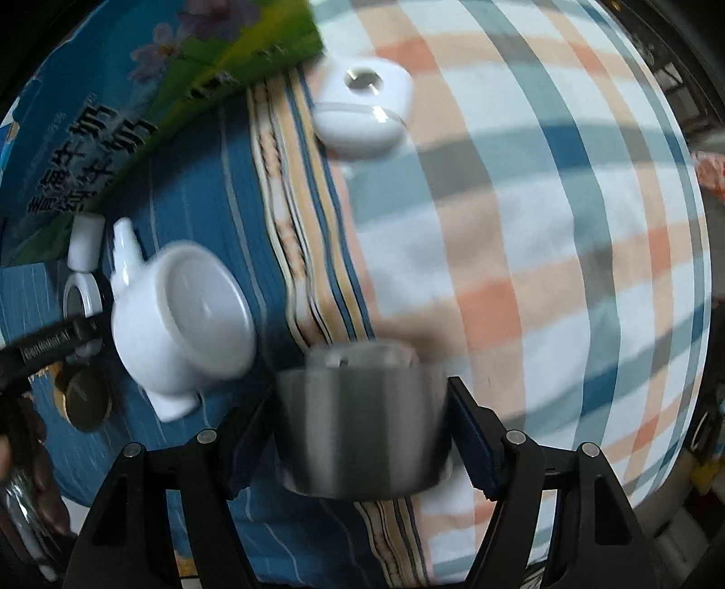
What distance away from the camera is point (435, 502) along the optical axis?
11.7cm

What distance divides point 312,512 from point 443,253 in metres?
0.15

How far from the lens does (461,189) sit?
3.68 inches

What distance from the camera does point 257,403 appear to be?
0.09 m

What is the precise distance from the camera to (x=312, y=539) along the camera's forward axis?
0.13m

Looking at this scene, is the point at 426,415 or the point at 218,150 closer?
the point at 426,415

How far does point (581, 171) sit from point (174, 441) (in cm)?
25.9

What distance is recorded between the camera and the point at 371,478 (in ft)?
0.23

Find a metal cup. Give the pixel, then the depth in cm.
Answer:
(358, 426), 7.3 cm

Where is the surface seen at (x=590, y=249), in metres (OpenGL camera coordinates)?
(0.097, 0.025, -0.087)

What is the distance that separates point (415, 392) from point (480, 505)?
0.10 metres

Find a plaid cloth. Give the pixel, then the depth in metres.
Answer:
(567,249), 0.091 metres

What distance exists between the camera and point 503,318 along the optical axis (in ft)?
0.33

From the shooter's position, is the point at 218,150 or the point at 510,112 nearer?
the point at 510,112

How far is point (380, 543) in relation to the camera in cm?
12.9

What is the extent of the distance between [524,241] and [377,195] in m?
0.06

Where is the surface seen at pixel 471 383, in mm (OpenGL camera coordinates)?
(46, -32, -107)

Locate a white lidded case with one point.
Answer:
(363, 109)

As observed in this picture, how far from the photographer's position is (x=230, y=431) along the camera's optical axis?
0.246 ft

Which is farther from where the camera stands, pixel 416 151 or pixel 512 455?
pixel 416 151
